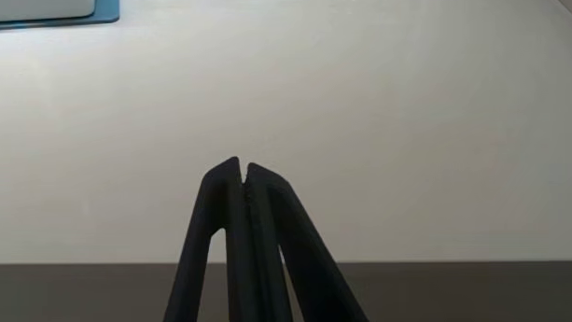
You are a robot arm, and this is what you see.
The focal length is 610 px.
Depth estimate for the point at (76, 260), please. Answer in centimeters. about 33.2 centimeters
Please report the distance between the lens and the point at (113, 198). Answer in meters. about 0.376 meters
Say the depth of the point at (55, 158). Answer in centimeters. about 40.1 centimeters
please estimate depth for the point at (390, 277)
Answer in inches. about 14.4 inches
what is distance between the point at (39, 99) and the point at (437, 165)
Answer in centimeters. about 29.5 centimeters
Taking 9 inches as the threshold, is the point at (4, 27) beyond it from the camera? yes
